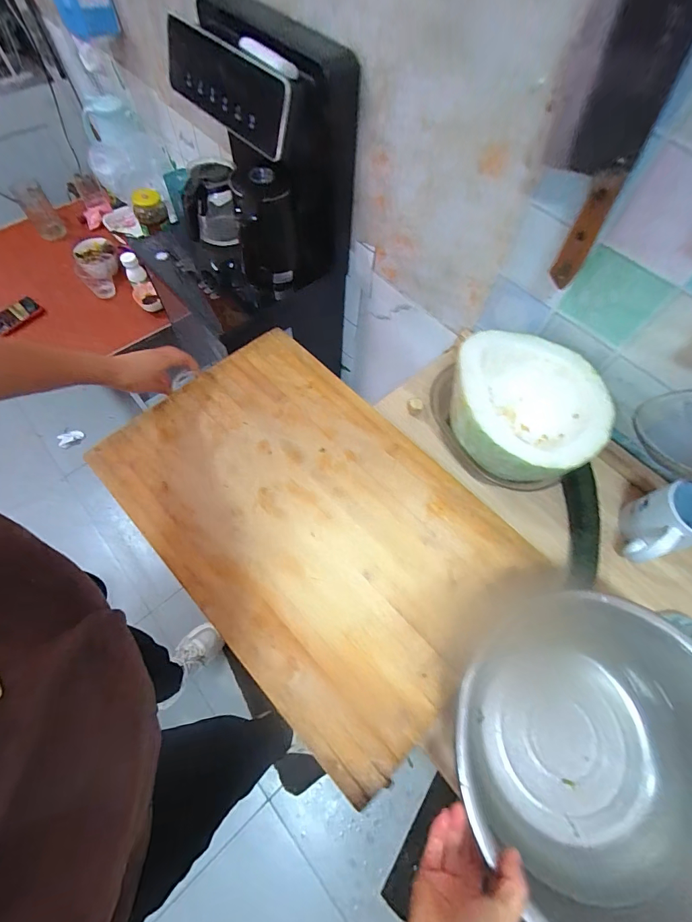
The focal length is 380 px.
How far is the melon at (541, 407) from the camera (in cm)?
53.3
